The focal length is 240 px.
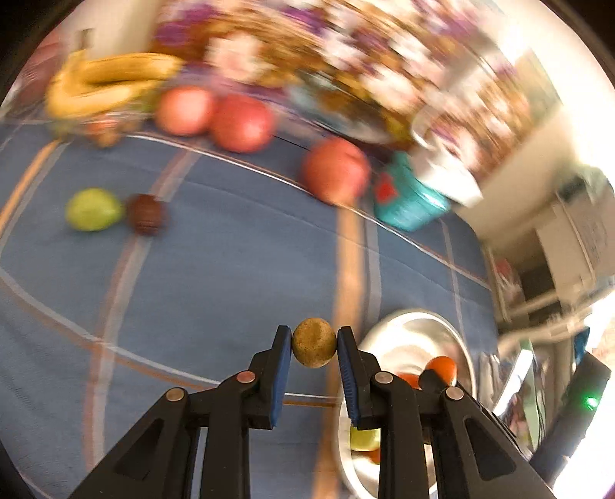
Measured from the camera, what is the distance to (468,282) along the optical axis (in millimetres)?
379

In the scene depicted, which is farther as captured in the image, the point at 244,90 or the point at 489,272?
the point at 489,272

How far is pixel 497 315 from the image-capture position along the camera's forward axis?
439 millimetres

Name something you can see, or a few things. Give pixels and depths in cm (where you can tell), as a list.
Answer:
- dark brown fruit (146,214): 15.5 cm
- blue striped cloth (231,269): 19.4 cm
- teal container (408,204): 27.5 cm
- green fruit (93,209)
- small round brown fruit (314,342): 11.4 cm
- steel bowl (408,338): 24.6 cm

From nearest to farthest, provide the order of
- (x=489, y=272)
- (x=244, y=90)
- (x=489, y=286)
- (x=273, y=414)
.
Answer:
(x=273, y=414) < (x=244, y=90) < (x=489, y=286) < (x=489, y=272)

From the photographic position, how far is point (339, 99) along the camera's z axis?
0.800 feet

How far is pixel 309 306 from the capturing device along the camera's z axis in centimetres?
21.3

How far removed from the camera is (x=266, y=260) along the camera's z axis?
8.33 inches

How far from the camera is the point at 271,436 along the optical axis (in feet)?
0.507

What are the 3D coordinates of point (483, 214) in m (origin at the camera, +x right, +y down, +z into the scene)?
(0.418, -0.133, 0.451)

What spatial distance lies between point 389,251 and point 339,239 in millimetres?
76

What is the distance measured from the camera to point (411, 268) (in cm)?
30.0

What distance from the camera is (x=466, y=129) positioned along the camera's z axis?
247 millimetres

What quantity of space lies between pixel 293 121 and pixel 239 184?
0.420ft

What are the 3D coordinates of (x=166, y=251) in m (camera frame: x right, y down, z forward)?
(-0.123, -0.015, 0.173)

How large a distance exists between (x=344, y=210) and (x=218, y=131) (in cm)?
17.9

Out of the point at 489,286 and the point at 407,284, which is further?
the point at 489,286

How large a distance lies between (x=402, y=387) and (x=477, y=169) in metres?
0.397
